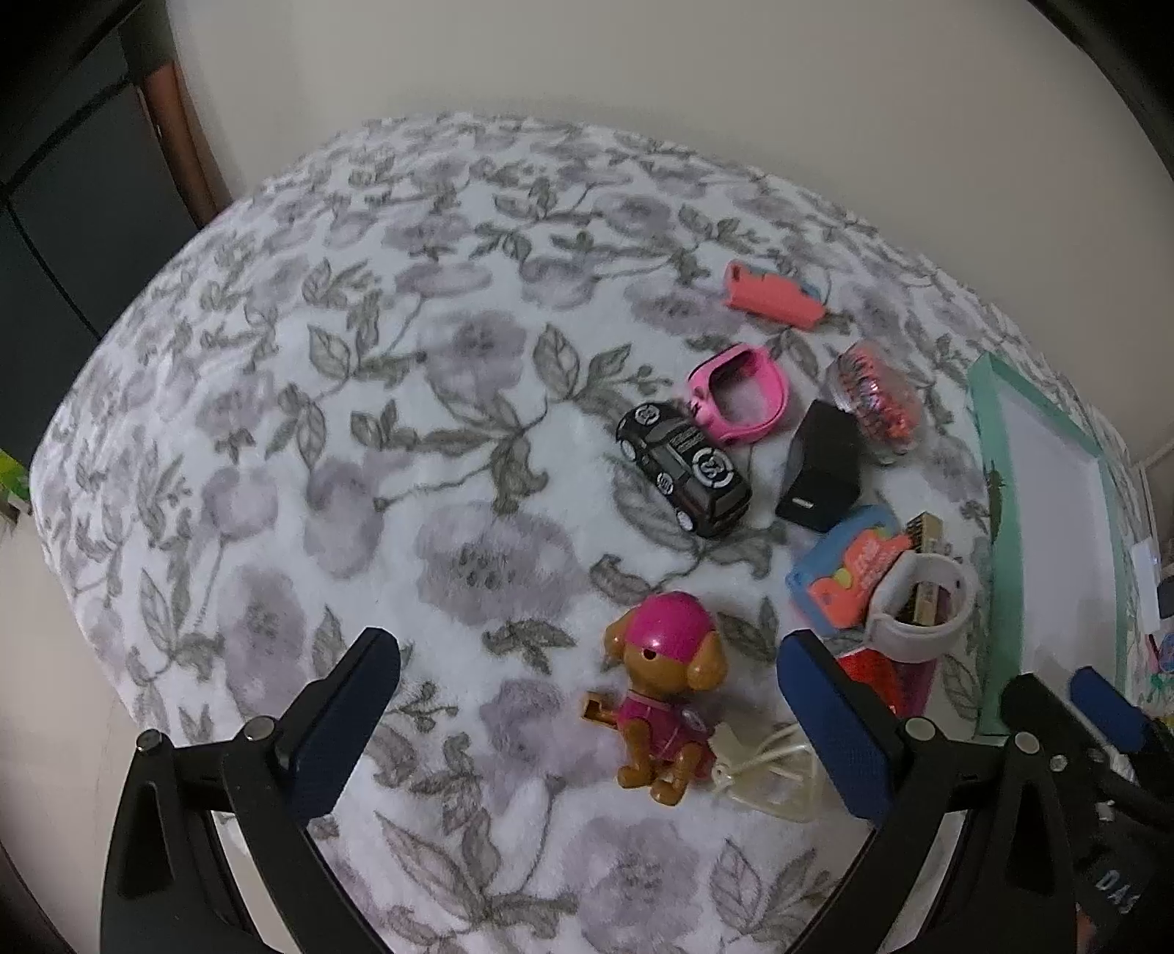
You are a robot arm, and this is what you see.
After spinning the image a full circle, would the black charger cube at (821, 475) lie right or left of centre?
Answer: right
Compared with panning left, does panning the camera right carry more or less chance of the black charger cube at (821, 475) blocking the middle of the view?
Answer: more
